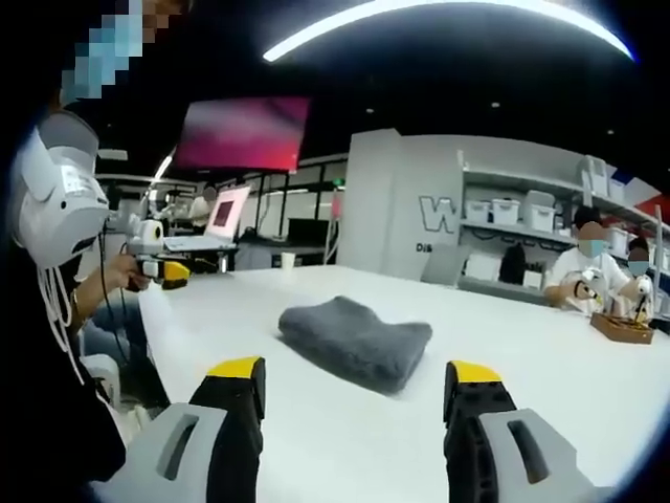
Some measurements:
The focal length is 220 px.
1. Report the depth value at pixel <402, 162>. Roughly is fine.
2.9 metres
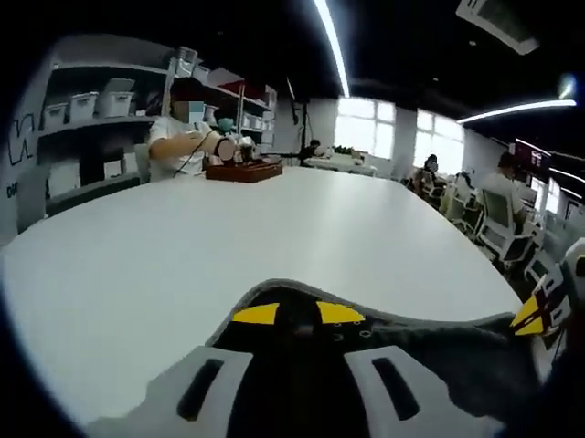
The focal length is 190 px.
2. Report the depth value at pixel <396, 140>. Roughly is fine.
4.1 metres
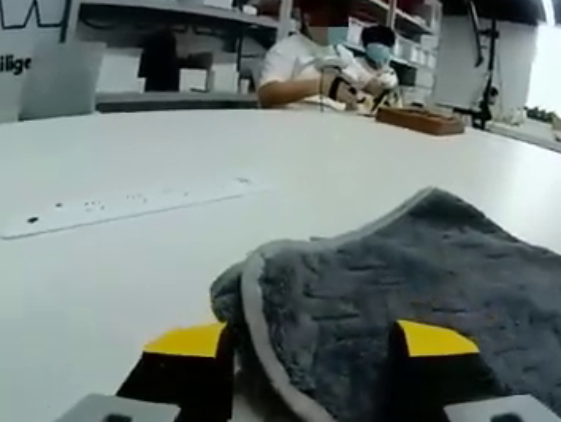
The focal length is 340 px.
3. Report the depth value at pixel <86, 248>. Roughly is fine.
0.2 metres
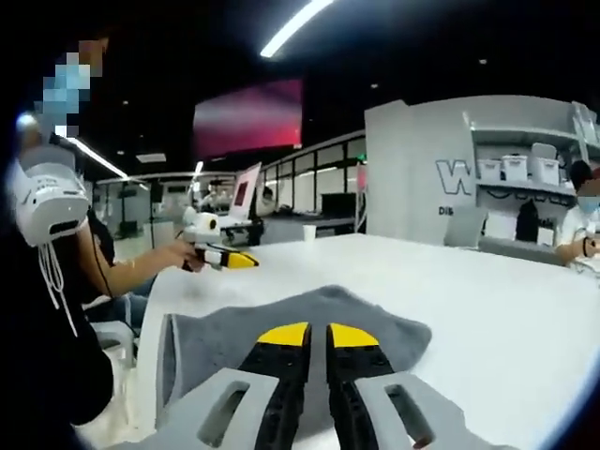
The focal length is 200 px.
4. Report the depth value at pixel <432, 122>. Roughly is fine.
2.1 metres
